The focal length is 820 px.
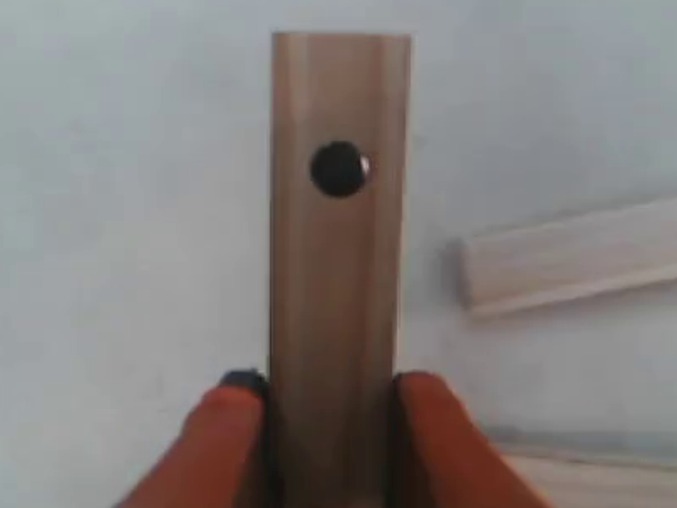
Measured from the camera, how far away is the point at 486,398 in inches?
7.42

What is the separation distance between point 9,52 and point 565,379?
0.139m

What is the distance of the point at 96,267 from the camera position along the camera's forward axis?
7.04 inches

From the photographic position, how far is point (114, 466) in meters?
0.188

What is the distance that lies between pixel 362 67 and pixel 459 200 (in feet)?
0.289

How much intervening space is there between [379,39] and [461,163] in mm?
86

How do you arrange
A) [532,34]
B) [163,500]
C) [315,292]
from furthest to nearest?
[532,34]
[315,292]
[163,500]

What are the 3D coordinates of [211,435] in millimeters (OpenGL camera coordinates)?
(-14, -20, -95)

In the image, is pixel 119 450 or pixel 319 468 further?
pixel 119 450

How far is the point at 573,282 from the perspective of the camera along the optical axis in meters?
0.176

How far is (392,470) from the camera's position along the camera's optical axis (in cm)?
8.9

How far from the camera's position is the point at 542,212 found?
180 mm

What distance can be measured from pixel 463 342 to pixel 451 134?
0.046 m

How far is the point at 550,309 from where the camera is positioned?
0.606 ft

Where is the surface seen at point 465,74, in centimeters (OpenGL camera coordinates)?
(2.7, 3.8, -17.3)

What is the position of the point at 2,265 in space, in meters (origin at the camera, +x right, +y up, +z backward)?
(-0.072, -0.002, -0.178)

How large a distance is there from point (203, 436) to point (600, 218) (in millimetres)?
109

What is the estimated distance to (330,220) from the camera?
9.9 cm

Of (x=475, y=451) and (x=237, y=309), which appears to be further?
(x=237, y=309)

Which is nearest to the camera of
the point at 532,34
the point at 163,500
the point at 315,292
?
the point at 163,500

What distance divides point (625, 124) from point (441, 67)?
4.2cm

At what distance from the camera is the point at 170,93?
6.76 inches

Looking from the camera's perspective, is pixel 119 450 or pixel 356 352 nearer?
pixel 356 352
